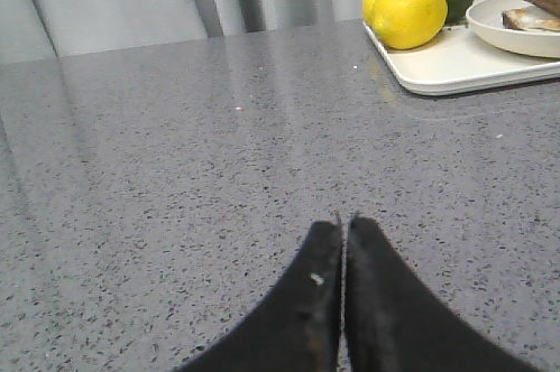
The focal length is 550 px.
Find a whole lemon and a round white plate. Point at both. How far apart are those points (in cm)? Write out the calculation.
Whole lemon: at (410, 11), depth ≈ 50.7 cm
Round white plate: at (485, 12), depth ≈ 55.7 cm
Gap in the image plane ≈ 8.2 cm
Depth gap = 55.7 - 50.7 = 5.0 cm
Total distance = √(gap in the image plane² + depth gap²) = √(8.2² + 5.0²) = 9.6 cm
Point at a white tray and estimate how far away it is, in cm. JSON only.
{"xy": [457, 63], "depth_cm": 48.4}
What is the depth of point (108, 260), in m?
0.275
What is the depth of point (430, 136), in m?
0.356
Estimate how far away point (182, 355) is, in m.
0.210
